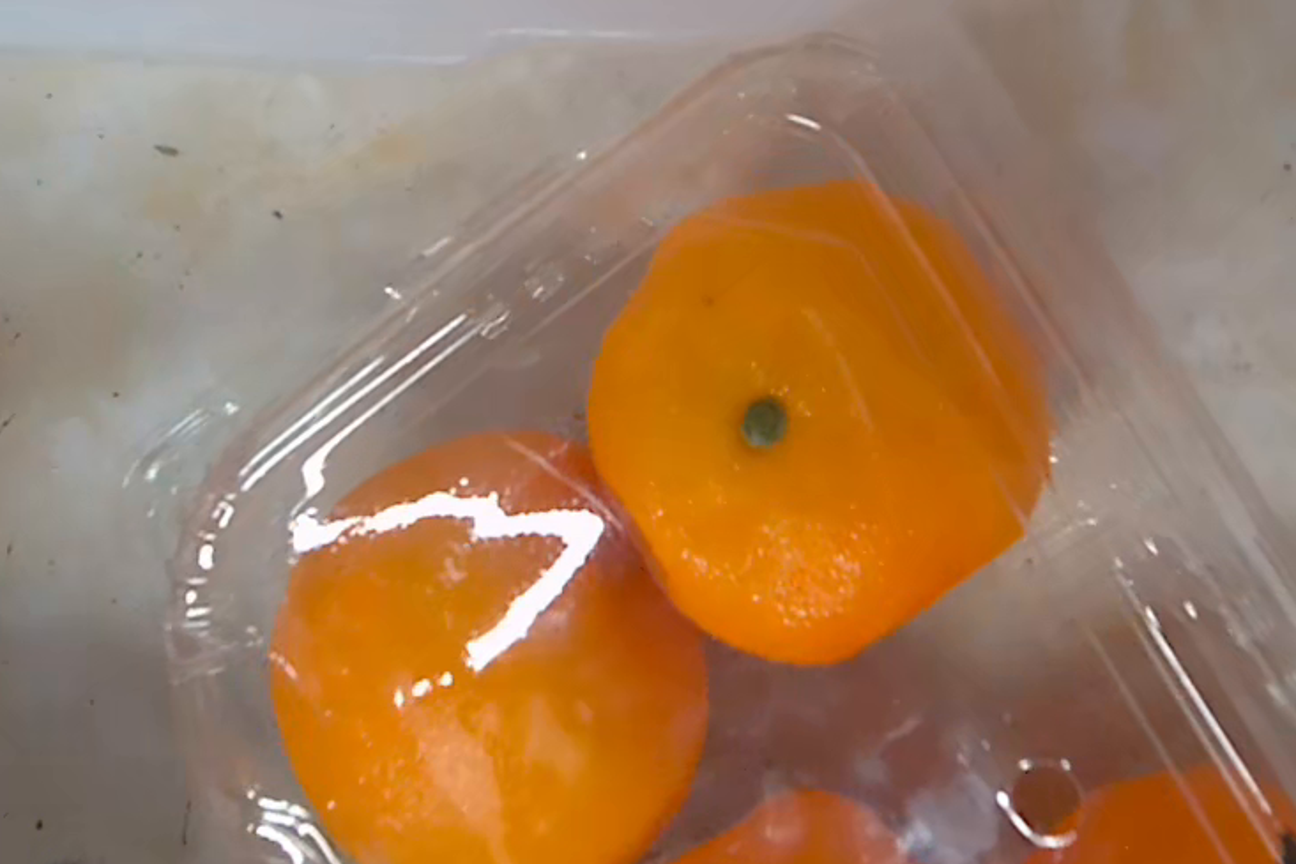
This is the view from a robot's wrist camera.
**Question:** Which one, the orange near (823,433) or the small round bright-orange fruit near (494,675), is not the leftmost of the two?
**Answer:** the orange

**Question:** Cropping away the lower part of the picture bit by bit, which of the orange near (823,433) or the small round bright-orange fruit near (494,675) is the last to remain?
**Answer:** the orange

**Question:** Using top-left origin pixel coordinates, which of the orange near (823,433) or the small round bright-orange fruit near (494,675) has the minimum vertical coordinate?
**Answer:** the orange

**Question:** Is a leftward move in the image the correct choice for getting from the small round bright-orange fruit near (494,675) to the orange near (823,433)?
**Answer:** no

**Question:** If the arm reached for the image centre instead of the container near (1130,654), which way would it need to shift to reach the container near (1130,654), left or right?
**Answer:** right

